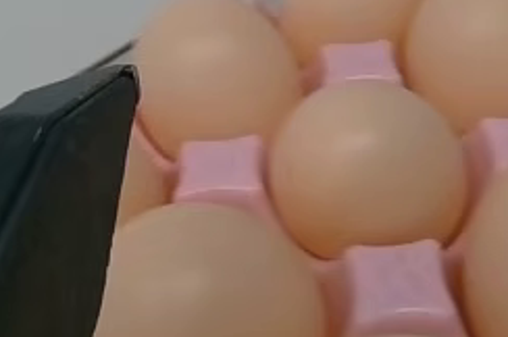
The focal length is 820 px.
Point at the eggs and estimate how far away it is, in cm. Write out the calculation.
Pixel: (367, 169)
Edges: (269, 180), (463, 150)
Size in pixels = √((463 - 269)² + (180 - 150)²) = 196 px
Physical size ≈ 3.9 cm
Depth = focal length × physical size / size in pixels = 820 × 3.9 / 196 = 16.3 cm
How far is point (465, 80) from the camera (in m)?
0.186
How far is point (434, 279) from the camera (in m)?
0.145
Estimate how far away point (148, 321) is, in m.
0.127
